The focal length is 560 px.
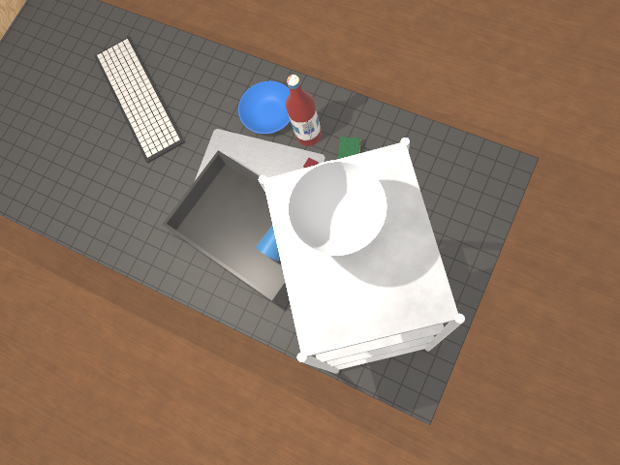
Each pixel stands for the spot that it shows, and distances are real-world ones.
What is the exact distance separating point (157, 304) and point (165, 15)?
1400 millimetres

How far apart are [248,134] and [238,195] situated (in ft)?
0.638

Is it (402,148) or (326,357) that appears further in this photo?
(326,357)

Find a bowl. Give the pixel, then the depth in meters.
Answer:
[264, 108], 1.680 meters

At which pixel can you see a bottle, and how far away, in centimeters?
[302,113], 144.9 centimeters

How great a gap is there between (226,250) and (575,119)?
159.1cm

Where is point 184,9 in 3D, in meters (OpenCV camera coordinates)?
(-0.603, -1.072, 2.687)

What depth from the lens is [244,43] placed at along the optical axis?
8.504 feet

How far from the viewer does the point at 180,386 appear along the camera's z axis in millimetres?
2204

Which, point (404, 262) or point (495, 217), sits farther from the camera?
point (495, 217)

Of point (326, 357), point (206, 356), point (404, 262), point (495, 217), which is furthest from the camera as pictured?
point (206, 356)

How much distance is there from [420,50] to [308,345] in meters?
1.948

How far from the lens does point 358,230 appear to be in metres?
0.883

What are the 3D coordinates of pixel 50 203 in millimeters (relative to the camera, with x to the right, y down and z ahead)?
(-783, -86, 1689)

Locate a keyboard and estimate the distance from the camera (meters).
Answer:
[139, 100], 1.732 meters

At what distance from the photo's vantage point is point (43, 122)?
5.810ft

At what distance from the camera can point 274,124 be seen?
5.447 feet

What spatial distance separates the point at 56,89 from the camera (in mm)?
1798

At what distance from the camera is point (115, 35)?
1.826m

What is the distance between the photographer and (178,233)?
152.8cm
